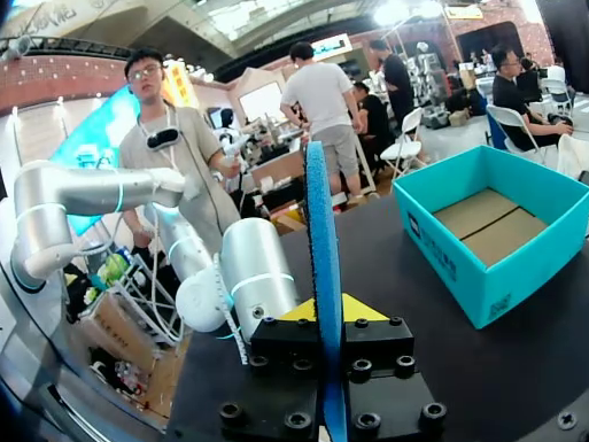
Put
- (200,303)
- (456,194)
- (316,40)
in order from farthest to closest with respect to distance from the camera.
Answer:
(316,40) > (456,194) > (200,303)

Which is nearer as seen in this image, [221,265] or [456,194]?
[221,265]

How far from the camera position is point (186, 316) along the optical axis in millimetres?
346

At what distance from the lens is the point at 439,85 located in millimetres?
3367

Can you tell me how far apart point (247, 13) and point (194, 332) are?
6687mm

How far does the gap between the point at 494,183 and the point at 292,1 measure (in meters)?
6.541

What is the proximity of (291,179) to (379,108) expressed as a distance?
4.266 feet

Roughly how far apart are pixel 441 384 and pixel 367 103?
2744 mm

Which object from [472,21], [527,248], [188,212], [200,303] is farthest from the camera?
[472,21]

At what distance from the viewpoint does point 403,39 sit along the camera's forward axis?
420.3 centimetres

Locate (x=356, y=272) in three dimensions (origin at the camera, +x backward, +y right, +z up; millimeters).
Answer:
(-544, 142, -122)

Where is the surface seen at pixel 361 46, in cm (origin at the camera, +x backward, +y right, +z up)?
(-500.7, 158.5, 462.6)

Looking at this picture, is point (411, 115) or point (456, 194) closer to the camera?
point (456, 194)

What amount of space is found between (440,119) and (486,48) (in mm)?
2579

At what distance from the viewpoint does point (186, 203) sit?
0.979 m

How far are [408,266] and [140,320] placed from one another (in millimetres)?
2166

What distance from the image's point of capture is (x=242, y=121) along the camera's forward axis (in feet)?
21.700

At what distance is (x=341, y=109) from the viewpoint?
6.307 feet

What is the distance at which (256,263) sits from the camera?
1.126ft

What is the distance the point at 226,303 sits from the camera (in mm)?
348

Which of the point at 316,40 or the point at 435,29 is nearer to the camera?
the point at 435,29

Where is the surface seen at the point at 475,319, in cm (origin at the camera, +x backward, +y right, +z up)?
(-27.3, 27.0, -16.1)

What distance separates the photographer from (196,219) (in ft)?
3.334
